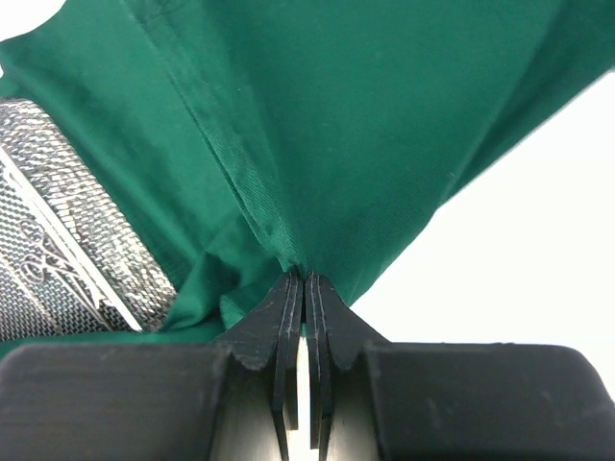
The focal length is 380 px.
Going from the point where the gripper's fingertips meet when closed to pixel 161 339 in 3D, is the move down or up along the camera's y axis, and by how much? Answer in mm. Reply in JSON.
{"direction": "down", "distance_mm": 62}

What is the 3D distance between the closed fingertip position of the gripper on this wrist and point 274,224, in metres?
0.023

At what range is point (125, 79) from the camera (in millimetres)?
291

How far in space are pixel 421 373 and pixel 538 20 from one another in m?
0.257

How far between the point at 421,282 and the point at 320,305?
198mm

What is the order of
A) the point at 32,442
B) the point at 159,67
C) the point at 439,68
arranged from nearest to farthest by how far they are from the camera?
the point at 32,442, the point at 439,68, the point at 159,67

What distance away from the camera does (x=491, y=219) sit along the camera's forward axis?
0.257 m

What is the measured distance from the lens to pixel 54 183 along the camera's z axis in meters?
0.285

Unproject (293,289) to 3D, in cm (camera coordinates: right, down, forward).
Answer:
(-0.4, 1.9, 12.0)

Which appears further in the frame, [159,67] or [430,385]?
[159,67]

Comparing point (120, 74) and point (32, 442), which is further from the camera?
point (120, 74)

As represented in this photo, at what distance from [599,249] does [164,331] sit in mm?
308

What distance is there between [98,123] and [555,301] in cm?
36.6

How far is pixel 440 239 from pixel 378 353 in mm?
252

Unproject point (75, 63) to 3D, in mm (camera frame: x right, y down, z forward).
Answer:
(-179, -128, 290)

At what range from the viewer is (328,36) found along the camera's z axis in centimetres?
24.0

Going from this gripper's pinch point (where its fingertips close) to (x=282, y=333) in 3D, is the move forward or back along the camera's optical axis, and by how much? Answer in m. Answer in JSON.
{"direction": "back", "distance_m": 0.065}

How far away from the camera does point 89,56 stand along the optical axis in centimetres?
28.9

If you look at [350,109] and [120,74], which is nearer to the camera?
[350,109]

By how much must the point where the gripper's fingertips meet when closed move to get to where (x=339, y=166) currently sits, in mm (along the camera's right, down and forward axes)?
(26, -61, 107)

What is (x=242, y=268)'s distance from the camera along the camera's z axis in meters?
0.292

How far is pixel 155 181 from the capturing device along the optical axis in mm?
301

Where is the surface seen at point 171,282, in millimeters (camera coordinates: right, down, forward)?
(-110, 44, 310)

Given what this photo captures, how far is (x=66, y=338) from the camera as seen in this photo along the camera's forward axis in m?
0.313

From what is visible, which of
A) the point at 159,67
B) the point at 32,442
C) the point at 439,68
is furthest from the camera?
the point at 159,67

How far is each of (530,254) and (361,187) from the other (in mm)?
126

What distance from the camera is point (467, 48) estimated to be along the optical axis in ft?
0.746
